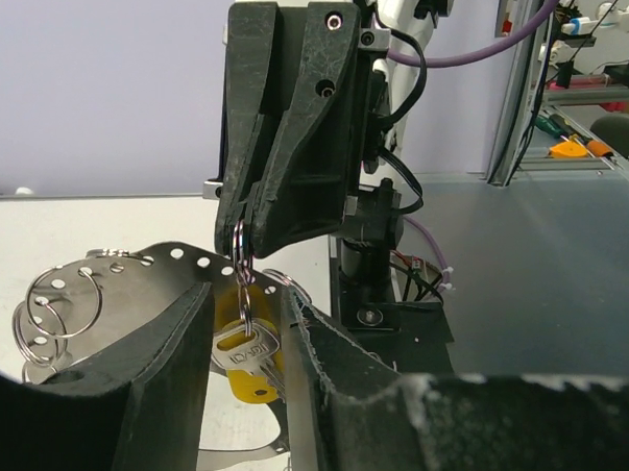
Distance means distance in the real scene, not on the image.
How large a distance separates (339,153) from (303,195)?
1.24 inches

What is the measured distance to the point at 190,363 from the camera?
0.101m

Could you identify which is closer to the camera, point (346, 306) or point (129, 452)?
point (129, 452)

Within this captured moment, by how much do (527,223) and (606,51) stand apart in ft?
3.151

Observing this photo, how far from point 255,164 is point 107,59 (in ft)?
2.356

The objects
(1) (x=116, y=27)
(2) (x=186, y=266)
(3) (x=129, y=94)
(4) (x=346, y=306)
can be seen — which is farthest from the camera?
(3) (x=129, y=94)

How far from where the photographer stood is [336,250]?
679mm

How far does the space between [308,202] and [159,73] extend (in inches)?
26.62

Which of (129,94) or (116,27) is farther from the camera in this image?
(129,94)

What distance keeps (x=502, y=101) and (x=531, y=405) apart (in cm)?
82.1

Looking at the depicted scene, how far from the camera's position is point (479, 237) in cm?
70.1

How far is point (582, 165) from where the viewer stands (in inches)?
34.76

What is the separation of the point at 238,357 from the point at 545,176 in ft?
2.745

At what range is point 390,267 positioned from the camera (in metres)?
0.634

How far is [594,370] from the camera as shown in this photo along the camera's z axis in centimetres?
50.4

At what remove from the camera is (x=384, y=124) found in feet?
1.133

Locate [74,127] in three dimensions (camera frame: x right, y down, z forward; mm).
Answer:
(-457, -206, 812)

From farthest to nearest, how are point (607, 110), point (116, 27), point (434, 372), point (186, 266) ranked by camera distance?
point (607, 110) → point (116, 27) → point (434, 372) → point (186, 266)

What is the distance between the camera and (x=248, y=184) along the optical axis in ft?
0.537

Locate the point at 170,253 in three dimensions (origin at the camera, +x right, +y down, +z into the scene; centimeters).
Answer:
(-4.7, 0.6, 14.3)

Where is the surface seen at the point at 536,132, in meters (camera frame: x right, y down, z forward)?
(0.484, -0.226, 1.054)

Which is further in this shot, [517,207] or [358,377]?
[517,207]

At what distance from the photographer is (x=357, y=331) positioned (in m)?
0.543
